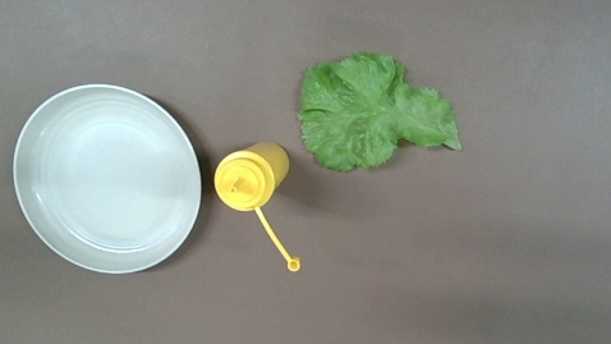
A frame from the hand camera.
If you start at the leaf and move toward the yellow squeeze bottle in the picture, do you go down or up?
Down.
Horizontal direction for moving the yellow squeeze bottle to the leaf? (left/right)
Right.
Does the leaf have a width larger than 7 cm?
Yes.
